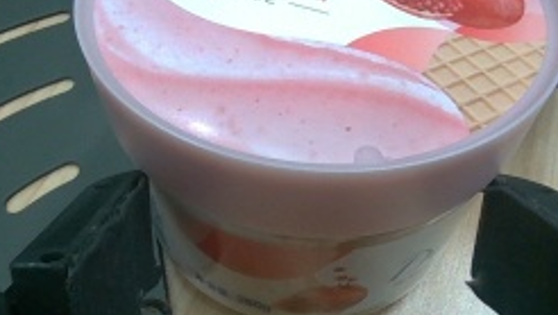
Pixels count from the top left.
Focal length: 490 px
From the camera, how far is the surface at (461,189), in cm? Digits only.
7.9
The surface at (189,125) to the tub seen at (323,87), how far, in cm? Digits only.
2.1
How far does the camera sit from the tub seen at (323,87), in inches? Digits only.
3.0
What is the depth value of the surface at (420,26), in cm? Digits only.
8.2
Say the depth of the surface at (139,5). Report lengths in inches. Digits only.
3.3
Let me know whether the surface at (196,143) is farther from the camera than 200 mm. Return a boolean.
false
